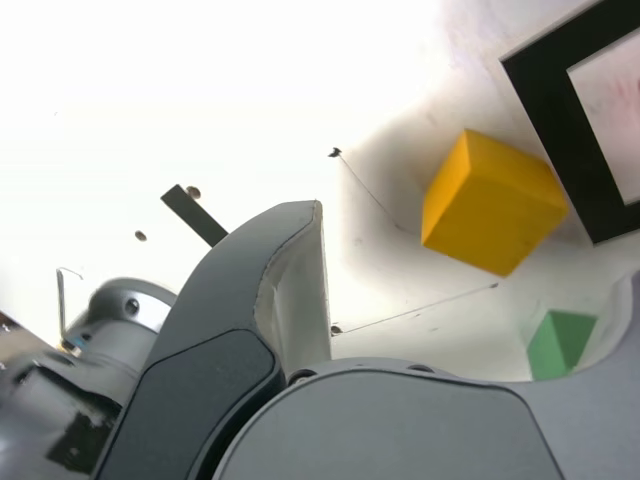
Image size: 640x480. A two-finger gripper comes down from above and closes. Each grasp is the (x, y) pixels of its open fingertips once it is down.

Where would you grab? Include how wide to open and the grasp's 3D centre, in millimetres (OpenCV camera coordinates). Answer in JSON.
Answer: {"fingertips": [[404, 212], [576, 158]], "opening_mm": 75, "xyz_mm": [75, -24, 177]}

